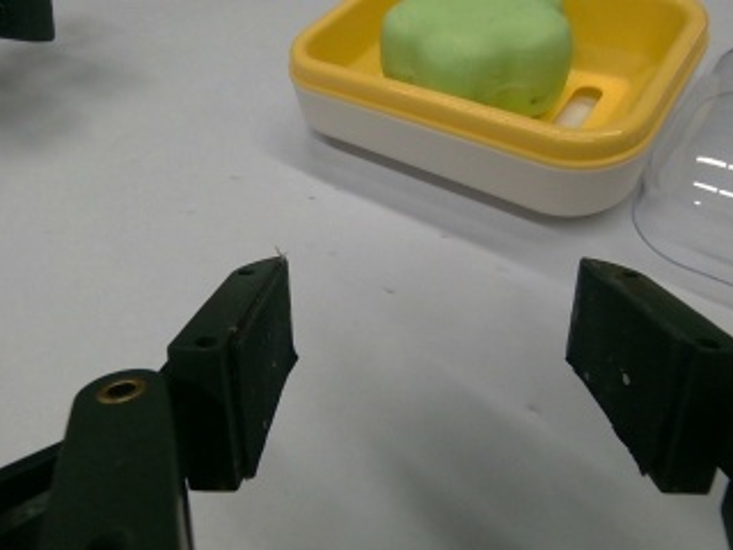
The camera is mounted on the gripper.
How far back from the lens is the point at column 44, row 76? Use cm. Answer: Looks like 28.3 centimetres.
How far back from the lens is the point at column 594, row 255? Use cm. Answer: Looks like 14.9 centimetres.
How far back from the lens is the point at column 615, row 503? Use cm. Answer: Looks like 10.9 centimetres.
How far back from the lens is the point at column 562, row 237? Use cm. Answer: Looks like 15.5 centimetres.
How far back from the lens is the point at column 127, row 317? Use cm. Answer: Looks like 16.7 centimetres.
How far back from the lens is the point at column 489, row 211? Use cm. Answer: Looks like 16.7 centimetres.
